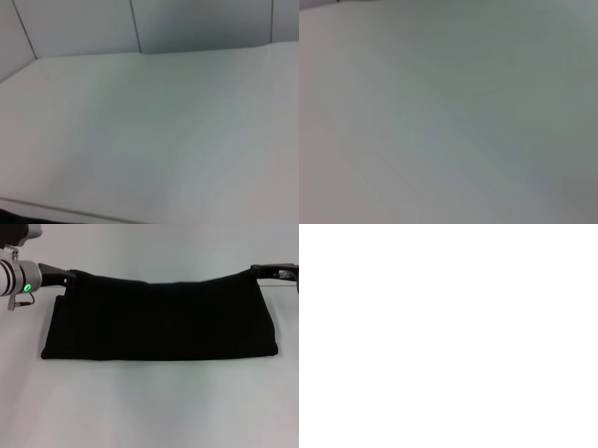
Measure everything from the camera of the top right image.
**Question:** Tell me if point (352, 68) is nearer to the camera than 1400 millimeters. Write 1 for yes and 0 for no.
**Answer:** 1

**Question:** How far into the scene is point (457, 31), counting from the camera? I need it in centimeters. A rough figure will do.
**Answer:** 64

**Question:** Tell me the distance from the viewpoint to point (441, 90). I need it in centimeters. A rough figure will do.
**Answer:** 52

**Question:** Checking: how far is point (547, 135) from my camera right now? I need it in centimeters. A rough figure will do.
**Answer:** 44

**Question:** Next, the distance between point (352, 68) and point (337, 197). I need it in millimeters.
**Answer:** 225

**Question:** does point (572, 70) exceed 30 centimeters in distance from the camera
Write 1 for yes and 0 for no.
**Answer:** 1

